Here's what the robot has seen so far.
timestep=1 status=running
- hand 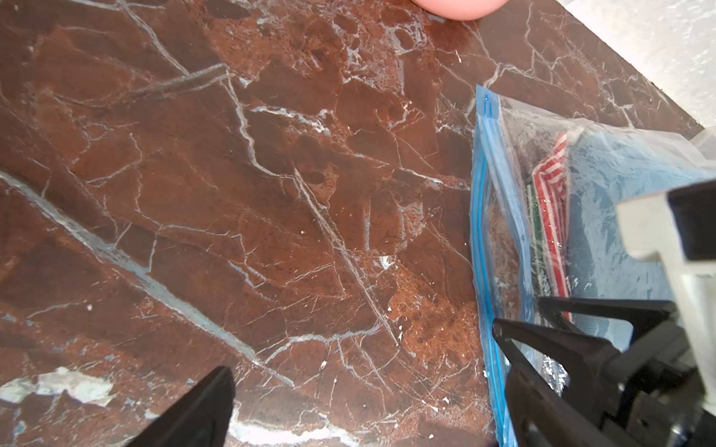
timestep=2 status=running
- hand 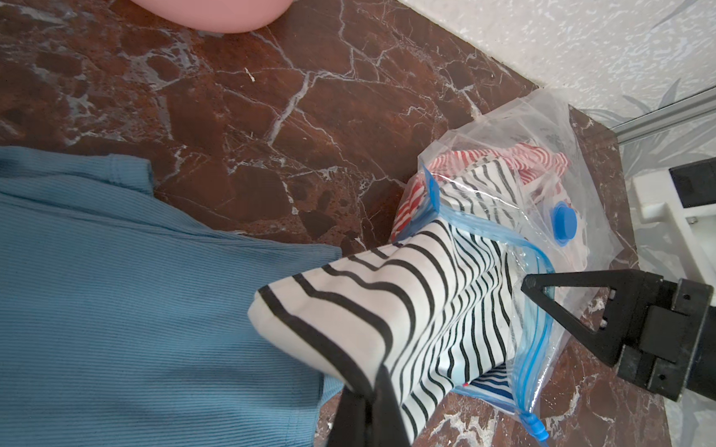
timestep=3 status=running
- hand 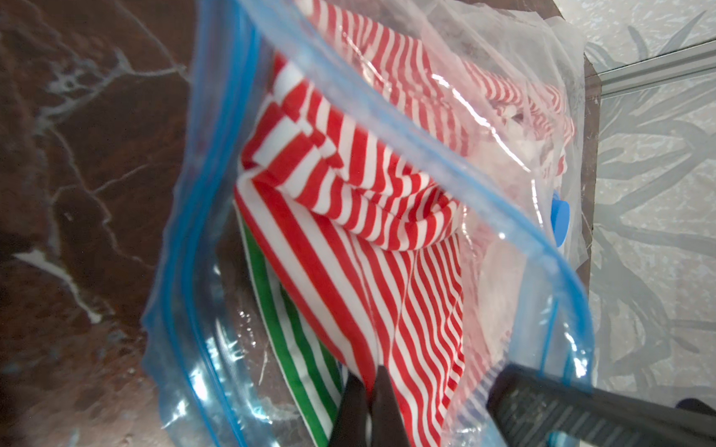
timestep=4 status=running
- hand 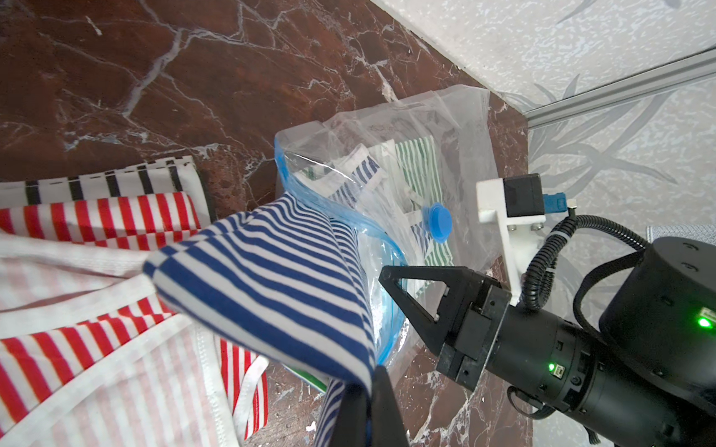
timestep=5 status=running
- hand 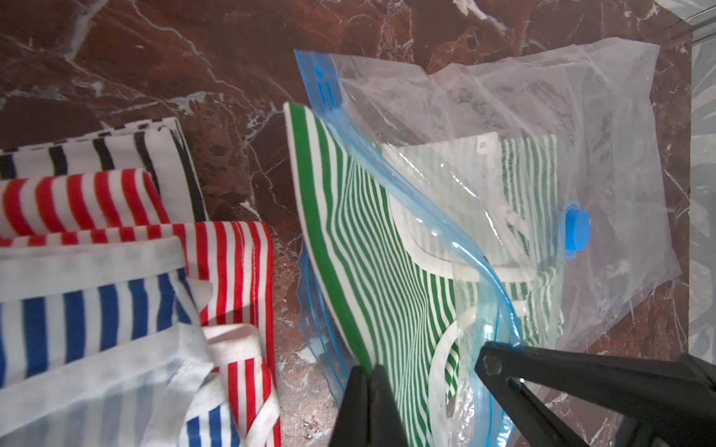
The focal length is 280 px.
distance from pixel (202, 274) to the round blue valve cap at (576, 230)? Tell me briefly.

Around 308 mm, point to point.

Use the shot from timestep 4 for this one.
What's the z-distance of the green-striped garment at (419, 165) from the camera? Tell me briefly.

390 mm from the camera.

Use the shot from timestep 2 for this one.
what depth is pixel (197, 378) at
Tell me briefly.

Maybe 174 mm.

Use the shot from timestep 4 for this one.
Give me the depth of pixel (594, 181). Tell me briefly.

575 mm.

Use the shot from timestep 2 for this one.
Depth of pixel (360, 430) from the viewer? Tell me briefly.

68 mm, roughly.

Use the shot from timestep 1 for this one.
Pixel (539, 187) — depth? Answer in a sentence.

It's 259 mm away.

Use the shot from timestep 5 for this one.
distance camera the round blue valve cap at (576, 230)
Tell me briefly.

About 258 mm.

